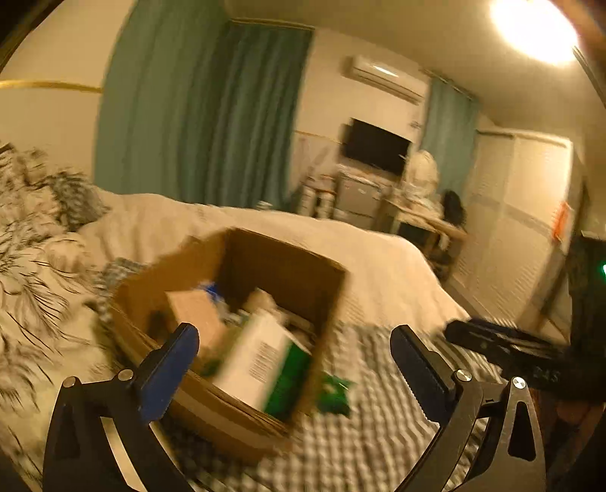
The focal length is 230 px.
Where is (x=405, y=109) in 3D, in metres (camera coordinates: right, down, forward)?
(1.223, -1.659, 1.977)

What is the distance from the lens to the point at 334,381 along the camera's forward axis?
0.303m

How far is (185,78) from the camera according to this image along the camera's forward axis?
3.845ft

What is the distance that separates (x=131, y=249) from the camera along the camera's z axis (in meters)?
0.467

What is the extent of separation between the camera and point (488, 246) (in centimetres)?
187.1

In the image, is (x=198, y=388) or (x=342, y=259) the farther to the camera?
(x=342, y=259)

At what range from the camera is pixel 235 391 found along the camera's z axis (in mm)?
152

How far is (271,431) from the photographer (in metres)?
0.130

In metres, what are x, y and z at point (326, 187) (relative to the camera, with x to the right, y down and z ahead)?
(0.280, -0.650, 2.054)

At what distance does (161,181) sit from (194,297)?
1.450 meters

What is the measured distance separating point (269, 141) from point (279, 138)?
0.106 meters

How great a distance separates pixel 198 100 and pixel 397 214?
2.168 m

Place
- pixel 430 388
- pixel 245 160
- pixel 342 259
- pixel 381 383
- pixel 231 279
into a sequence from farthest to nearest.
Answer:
pixel 245 160, pixel 342 259, pixel 231 279, pixel 381 383, pixel 430 388

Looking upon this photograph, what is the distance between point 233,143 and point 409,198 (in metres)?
1.934

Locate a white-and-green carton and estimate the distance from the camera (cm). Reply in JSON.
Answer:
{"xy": [261, 363], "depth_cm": 18.6}

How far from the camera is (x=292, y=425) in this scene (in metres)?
0.138

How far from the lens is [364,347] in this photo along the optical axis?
0.401m
